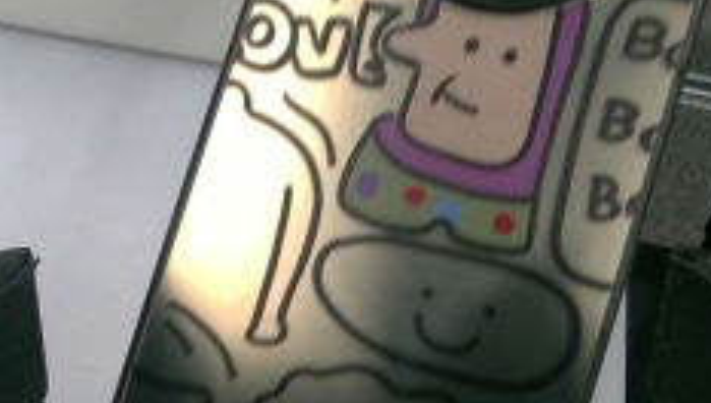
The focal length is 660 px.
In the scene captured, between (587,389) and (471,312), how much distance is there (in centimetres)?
2.3

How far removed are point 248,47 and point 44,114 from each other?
7.22 inches

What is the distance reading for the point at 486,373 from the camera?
11.5cm

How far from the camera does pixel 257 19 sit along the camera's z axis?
0.125 m

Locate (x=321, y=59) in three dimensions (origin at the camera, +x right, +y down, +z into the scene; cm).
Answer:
(-0.7, -2.6, 12.4)

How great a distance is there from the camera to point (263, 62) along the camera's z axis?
0.407 ft

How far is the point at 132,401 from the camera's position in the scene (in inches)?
4.46

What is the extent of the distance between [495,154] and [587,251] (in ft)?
0.075

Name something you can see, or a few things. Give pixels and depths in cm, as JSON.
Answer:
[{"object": "case", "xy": [395, 328], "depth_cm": 11.6}]

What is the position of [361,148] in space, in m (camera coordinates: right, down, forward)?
(0.001, -0.010, 0.121)

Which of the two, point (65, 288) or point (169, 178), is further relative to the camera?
point (169, 178)

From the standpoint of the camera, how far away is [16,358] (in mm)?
74

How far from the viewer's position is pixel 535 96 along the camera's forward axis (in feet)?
0.401

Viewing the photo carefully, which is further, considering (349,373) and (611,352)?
(611,352)

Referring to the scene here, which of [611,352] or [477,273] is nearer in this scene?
[477,273]

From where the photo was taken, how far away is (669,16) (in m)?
0.126

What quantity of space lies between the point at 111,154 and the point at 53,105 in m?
0.039

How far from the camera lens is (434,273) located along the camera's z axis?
0.117m
